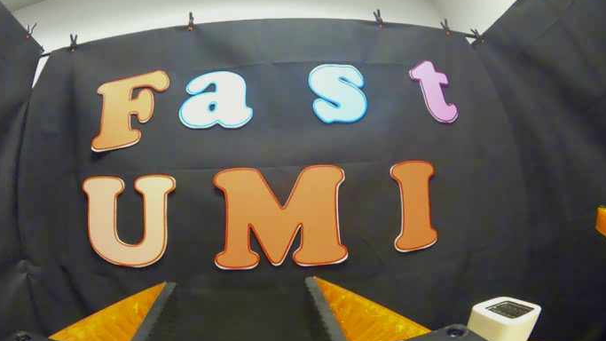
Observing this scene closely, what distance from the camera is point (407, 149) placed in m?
0.820

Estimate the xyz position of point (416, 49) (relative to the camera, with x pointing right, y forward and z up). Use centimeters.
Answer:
(51.5, 102.3, 55.3)

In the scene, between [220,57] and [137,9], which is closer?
[220,57]

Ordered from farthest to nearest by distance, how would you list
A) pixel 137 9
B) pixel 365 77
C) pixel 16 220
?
pixel 137 9, pixel 365 77, pixel 16 220

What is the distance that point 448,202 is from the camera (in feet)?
2.535

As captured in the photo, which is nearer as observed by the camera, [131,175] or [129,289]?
[129,289]

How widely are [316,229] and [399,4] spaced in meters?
2.792

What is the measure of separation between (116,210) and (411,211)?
0.820 meters

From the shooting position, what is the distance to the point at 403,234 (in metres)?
0.722

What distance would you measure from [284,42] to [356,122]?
1.557ft

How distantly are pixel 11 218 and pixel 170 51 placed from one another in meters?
0.931

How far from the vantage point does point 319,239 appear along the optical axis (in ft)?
2.253

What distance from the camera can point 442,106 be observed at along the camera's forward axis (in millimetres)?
904

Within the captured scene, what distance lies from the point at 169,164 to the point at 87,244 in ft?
1.219

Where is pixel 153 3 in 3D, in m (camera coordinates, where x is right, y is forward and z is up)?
(-1.316, 1.937, 1.816)

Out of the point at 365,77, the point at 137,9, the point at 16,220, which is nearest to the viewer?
the point at 16,220

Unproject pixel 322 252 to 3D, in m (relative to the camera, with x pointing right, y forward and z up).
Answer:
(0.057, 0.677, -0.231)

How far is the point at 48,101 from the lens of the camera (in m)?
0.720

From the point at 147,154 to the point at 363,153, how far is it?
62.6 cm

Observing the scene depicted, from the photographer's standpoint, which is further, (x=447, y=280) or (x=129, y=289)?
(x=447, y=280)

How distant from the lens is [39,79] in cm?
76.1

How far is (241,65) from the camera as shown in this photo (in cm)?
91.0

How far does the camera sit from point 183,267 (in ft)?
2.049
